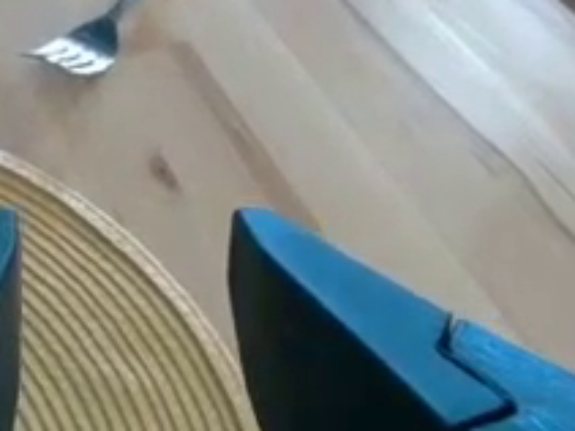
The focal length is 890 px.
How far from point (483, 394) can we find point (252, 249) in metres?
0.04

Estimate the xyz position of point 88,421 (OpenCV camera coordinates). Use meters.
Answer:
(-0.066, 0.068, 0.297)

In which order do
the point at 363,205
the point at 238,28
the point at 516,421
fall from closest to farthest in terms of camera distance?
1. the point at 516,421
2. the point at 363,205
3. the point at 238,28

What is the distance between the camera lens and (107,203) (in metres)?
0.35

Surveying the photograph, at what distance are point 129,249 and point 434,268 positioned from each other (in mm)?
120

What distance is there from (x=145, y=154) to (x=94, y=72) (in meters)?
0.05

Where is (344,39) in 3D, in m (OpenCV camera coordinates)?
(0.027, -0.086, 0.449)

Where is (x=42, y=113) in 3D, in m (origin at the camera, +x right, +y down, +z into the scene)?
(-0.104, -0.043, 0.373)

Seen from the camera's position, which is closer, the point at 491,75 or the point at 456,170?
the point at 456,170

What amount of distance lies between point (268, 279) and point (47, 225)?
25.7 cm

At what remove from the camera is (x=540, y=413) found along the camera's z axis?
0.229ft

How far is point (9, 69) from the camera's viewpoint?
1.253ft

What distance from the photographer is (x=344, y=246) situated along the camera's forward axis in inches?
14.63

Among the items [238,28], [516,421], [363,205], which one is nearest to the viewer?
[516,421]

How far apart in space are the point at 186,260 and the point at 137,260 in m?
0.02

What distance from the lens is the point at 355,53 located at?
17.46 inches

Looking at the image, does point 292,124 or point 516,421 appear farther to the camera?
point 292,124

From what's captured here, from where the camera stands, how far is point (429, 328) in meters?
0.08

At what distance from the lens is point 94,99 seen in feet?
1.26

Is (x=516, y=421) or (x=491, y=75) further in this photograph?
(x=491, y=75)

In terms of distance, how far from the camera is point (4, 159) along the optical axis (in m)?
0.35

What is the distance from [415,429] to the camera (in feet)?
0.24

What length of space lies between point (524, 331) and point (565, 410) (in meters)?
0.31
